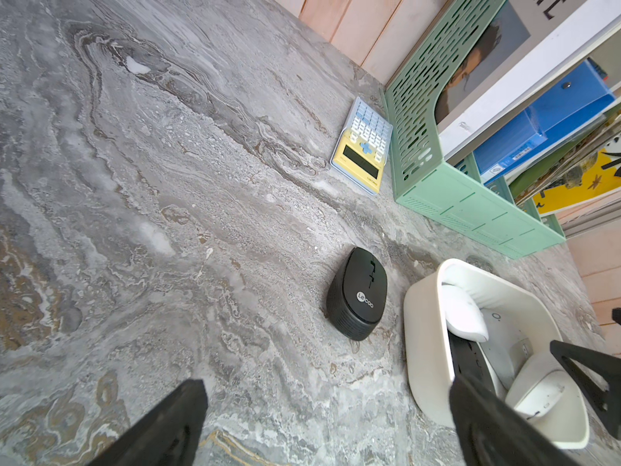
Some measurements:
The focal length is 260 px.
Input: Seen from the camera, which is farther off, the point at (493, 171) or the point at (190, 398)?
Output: My answer is the point at (493, 171).
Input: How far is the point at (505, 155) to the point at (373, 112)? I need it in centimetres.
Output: roughly 20.6 cm
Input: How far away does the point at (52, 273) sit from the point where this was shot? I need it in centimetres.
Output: Approximately 18.0 cm.
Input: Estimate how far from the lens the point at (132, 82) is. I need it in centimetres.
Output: 26.6 cm from the camera.
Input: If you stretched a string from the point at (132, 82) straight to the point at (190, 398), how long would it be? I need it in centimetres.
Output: Roughly 28.9 cm in a straight line.
